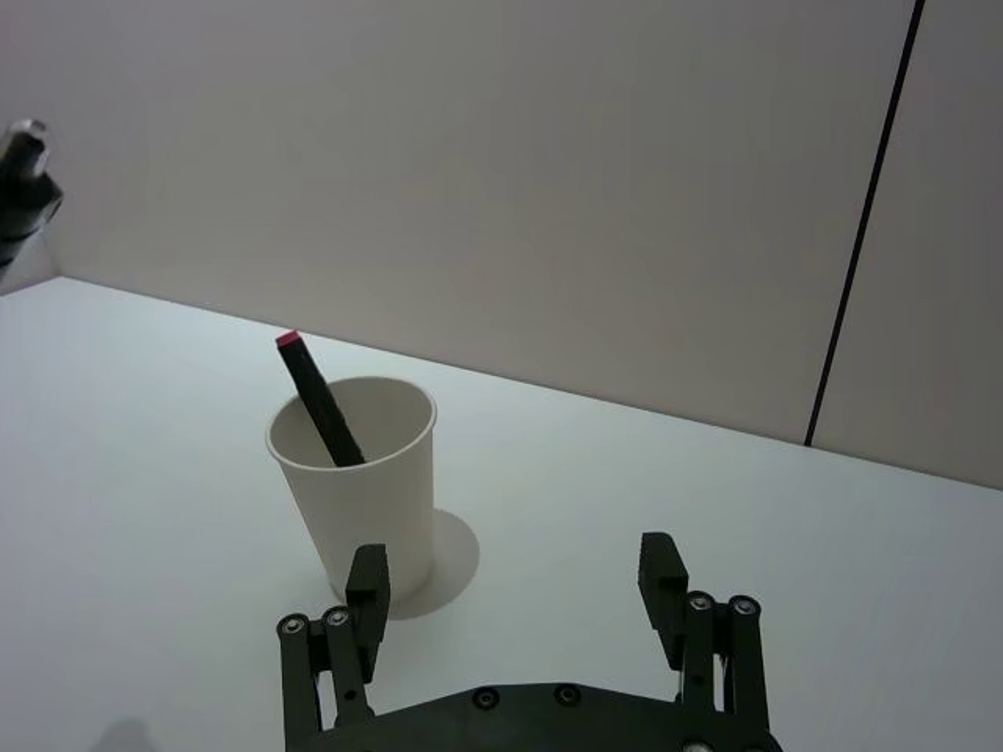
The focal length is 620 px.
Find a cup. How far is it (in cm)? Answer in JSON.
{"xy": [373, 502], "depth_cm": 30.7}
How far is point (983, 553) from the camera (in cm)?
38.0
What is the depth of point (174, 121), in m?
0.600
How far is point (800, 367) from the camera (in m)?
0.445
